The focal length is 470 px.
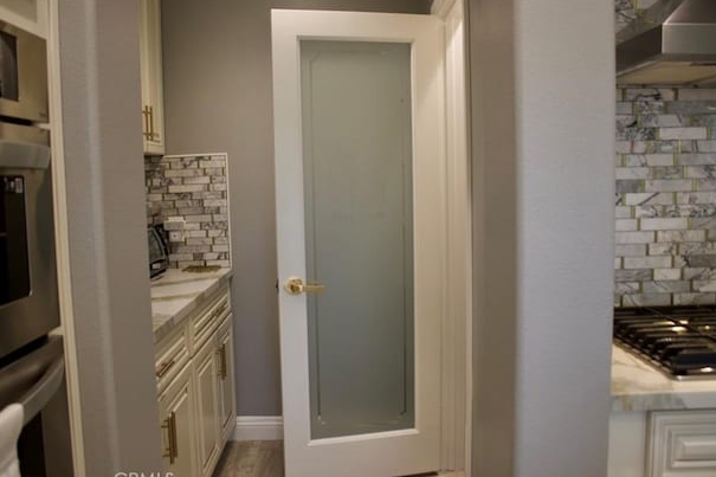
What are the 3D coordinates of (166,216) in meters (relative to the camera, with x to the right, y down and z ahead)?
(-1.01, -0.12, 2.48)

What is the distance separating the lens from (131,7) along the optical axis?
110 centimetres

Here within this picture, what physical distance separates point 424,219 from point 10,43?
152 centimetres

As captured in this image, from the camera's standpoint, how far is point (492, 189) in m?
1.11

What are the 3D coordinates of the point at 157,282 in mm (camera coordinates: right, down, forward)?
(-894, 195, 2101)

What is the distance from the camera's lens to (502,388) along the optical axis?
1.08m

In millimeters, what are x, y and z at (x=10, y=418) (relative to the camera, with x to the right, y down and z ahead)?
(-582, 301, 783)

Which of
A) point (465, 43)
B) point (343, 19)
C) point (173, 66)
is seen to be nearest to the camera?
point (465, 43)

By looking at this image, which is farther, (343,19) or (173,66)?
(173,66)

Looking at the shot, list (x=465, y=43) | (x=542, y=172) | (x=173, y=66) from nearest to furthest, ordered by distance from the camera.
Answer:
(x=542, y=172) → (x=465, y=43) → (x=173, y=66)

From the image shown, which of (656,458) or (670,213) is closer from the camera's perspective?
(656,458)

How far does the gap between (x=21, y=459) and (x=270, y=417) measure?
5.46 ft

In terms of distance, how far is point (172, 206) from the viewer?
97.5 inches

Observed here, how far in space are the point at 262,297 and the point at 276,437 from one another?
76 centimetres

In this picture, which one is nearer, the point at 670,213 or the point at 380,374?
the point at 670,213

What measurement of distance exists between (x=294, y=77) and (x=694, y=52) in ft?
4.33

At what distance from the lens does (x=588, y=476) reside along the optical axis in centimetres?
103

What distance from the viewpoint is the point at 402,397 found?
2152 millimetres

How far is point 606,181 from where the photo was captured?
3.20 feet

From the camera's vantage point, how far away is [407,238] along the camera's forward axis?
6.84 feet

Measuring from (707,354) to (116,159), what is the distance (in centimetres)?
138

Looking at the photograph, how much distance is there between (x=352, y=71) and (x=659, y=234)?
130 cm

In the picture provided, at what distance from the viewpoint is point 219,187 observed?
8.03ft
